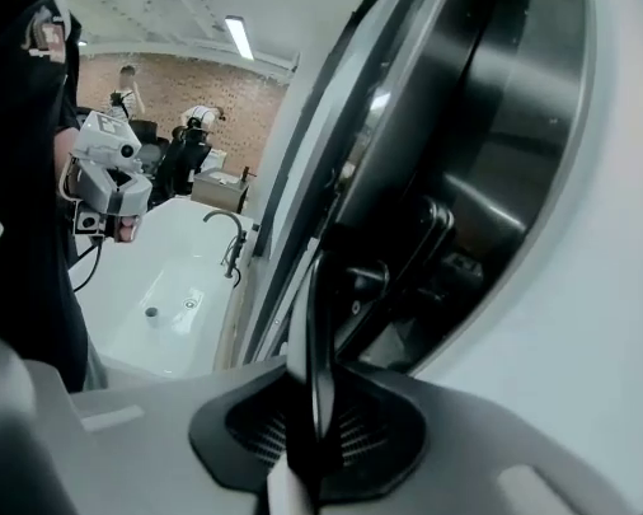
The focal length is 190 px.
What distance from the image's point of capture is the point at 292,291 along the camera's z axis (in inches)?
6.64

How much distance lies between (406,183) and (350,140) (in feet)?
0.17

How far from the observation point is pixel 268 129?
3.07 metres

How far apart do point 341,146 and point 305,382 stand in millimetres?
150

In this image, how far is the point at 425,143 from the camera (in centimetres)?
9.0

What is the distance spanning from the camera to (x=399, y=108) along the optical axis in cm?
8.4

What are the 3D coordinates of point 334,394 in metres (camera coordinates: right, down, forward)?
(0.007, 0.069, 0.083)

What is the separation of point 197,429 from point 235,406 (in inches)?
0.67

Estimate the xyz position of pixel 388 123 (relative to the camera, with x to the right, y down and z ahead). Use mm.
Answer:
(36, -71, 89)

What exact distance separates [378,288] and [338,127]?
0.374 feet

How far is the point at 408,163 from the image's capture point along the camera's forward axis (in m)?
0.10

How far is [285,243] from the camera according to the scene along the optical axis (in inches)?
6.47

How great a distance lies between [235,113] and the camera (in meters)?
2.89

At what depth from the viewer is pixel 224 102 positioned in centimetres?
278.3

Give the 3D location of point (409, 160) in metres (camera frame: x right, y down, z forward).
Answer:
(0.049, -0.053, 0.095)

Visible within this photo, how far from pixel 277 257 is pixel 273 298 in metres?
0.05

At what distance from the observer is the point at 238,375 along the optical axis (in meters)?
0.07
